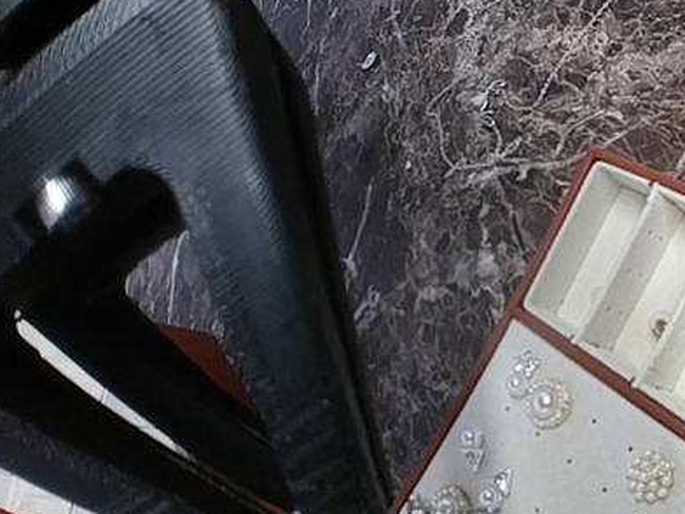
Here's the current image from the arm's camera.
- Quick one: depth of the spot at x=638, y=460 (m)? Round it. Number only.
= 0.14
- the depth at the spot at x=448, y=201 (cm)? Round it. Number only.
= 26
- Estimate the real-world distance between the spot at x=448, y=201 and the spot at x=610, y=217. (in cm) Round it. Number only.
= 9
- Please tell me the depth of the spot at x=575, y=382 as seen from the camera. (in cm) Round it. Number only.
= 16
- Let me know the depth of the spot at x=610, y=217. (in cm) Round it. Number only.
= 18
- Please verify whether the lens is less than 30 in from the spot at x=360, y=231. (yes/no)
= Yes.
